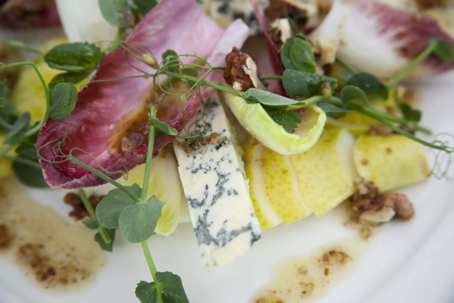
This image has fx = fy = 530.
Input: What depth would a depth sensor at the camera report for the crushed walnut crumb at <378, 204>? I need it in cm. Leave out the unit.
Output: 21.1
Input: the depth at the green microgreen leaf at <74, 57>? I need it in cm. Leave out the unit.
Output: 20.9
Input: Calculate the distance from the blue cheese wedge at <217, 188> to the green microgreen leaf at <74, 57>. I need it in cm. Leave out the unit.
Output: 7.9
